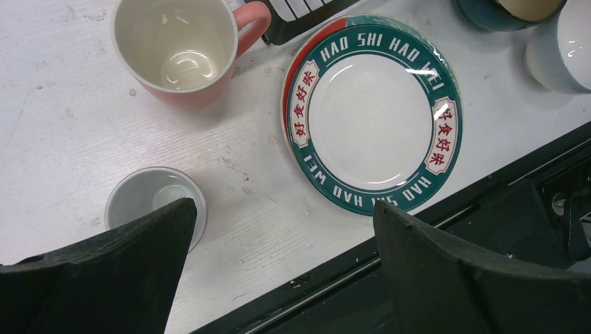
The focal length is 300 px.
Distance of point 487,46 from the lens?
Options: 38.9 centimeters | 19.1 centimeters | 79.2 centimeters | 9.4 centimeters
38.9 centimeters
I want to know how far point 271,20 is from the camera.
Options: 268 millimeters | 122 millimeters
268 millimeters
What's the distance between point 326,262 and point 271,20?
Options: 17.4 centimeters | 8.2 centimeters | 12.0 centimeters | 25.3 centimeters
25.3 centimeters
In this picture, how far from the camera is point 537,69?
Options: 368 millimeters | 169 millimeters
368 millimeters
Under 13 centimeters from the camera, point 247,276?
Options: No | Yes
No
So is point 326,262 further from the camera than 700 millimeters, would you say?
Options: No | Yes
No
